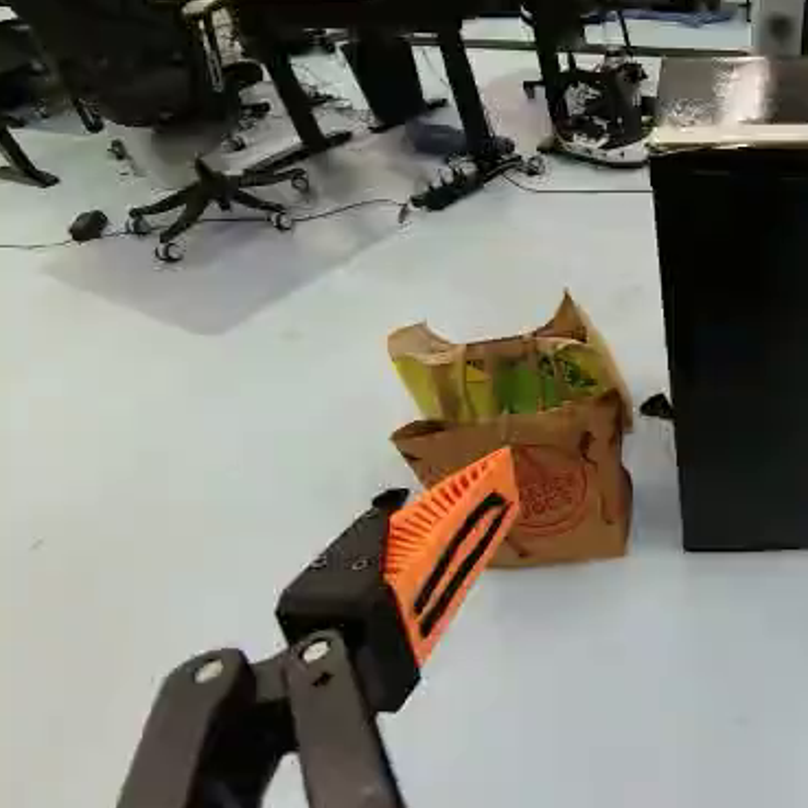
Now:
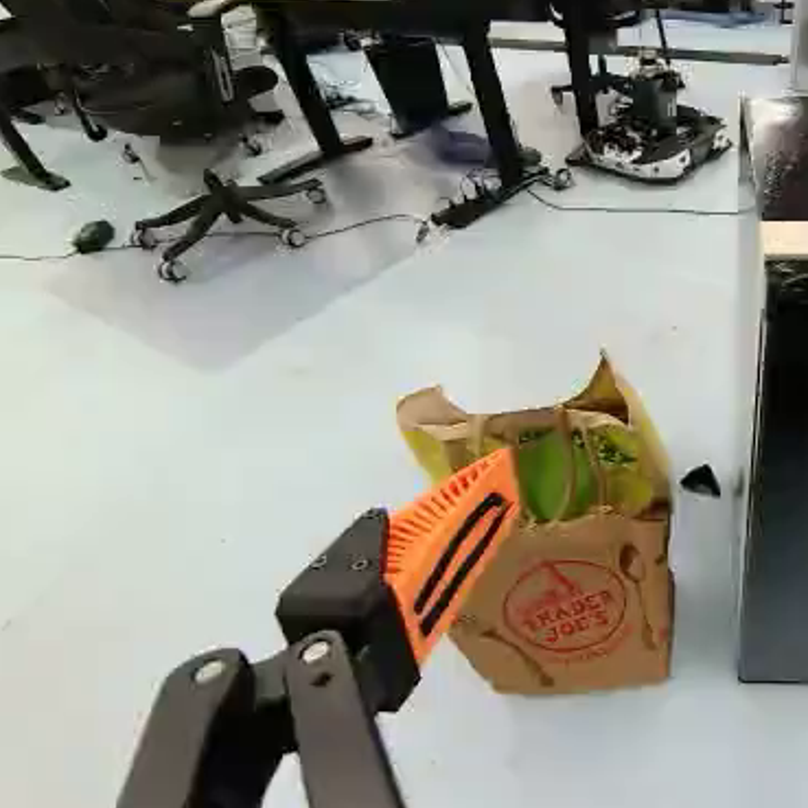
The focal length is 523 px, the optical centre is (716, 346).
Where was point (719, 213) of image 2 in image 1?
hidden
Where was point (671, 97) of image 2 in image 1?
[634, 87]
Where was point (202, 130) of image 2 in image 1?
[192, 121]
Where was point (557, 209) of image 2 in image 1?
[530, 191]
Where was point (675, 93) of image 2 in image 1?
[638, 83]
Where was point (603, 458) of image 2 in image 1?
[569, 382]
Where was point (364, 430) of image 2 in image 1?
[356, 379]
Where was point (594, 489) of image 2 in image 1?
[560, 400]
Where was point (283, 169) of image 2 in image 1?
[266, 162]
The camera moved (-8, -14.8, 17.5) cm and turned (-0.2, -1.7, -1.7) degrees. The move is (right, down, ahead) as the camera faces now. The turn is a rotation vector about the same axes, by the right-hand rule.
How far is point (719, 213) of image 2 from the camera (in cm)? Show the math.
Match in image 1: hidden, so can't triangulate
Estimated depth ≈ 212.0 cm
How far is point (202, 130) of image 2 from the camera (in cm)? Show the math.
Match in image 1: (192, 121)
Lens distortion: too large to triangulate
Estimated depth ≈ 166.4 cm
